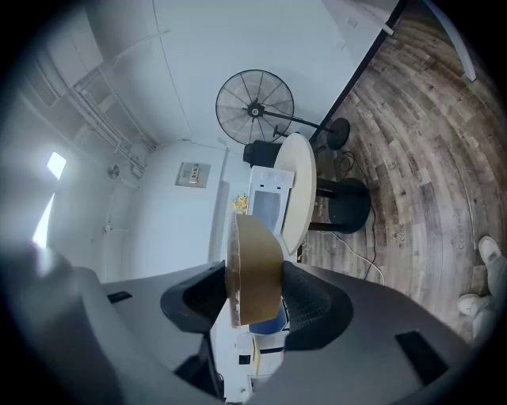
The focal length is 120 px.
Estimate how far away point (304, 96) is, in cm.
111.6
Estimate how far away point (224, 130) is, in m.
1.185
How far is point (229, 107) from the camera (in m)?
1.005
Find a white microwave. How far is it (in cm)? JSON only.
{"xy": [270, 184], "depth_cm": 69.6}
